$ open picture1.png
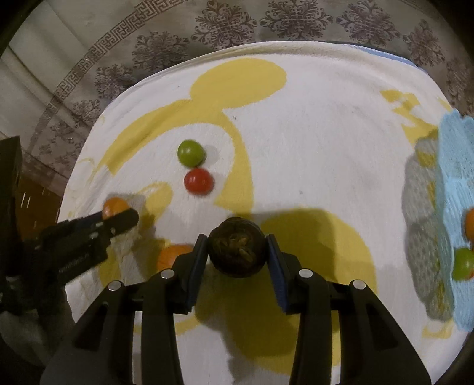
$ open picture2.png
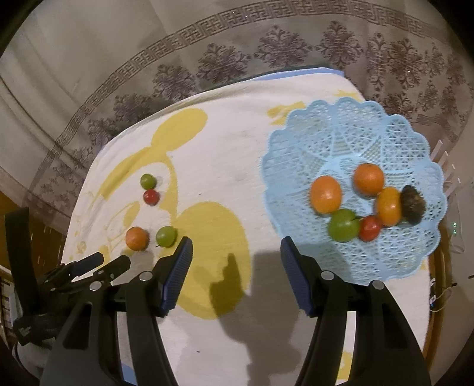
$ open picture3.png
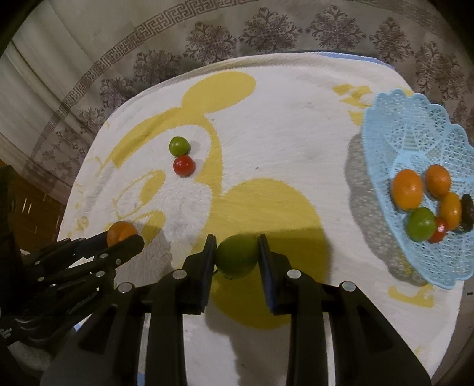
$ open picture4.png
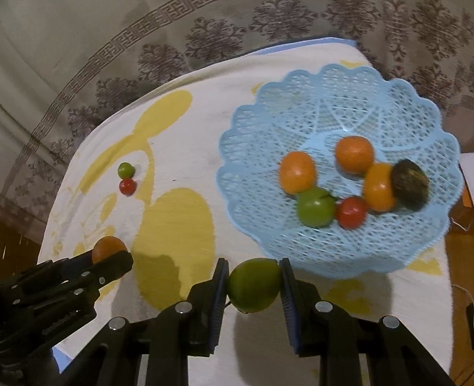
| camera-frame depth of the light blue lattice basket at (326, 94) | 22.0 centimeters |
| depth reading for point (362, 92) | 19.8 centimeters |
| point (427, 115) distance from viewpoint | 14.1 centimeters |
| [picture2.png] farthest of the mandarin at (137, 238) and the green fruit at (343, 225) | the mandarin |
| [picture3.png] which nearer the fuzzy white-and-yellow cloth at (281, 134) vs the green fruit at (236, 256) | the green fruit |
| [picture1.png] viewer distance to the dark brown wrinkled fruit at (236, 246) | 10.2 centimeters |
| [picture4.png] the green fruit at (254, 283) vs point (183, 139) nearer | the green fruit at (254, 283) |
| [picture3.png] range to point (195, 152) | 25.2 centimeters |
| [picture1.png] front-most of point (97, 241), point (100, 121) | point (97, 241) |
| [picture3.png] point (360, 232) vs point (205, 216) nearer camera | point (360, 232) |
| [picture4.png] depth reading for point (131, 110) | 50.3 centimeters |
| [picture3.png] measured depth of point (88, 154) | 39.3 centimeters |
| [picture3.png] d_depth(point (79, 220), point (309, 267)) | 14.1 centimeters |
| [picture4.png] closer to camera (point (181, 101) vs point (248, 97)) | point (248, 97) |
